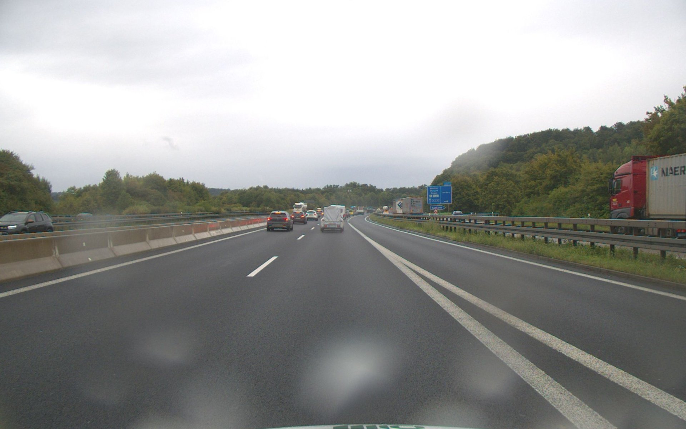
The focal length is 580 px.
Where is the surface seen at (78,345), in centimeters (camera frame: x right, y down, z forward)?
(-304, 144, 649)

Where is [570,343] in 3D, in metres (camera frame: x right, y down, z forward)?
(2.67, 1.51, 6.93)

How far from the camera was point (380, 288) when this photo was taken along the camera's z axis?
11463mm

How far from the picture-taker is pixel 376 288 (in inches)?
458

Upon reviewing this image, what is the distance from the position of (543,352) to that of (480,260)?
12.7 meters

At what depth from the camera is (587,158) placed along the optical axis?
71.8 metres

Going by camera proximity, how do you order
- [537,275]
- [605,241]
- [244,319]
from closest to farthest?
[244,319]
[537,275]
[605,241]

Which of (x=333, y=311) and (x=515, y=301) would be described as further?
(x=515, y=301)

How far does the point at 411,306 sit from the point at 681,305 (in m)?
4.70

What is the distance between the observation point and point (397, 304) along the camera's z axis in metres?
9.67

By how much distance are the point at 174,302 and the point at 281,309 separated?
1.96 meters

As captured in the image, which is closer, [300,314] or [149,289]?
[300,314]

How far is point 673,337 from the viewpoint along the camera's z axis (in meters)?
7.37

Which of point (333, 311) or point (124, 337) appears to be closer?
point (124, 337)

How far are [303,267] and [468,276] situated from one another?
14.7ft

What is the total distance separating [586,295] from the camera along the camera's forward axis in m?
10.9

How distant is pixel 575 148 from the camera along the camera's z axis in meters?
71.8

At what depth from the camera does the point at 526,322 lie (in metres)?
8.18

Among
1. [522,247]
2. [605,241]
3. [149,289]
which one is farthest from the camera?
[522,247]

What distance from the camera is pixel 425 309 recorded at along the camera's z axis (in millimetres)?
9158

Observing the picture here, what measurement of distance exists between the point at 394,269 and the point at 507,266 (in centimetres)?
344

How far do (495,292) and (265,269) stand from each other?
6367 mm

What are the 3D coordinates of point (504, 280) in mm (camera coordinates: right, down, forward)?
(3539, 1503, 13099)
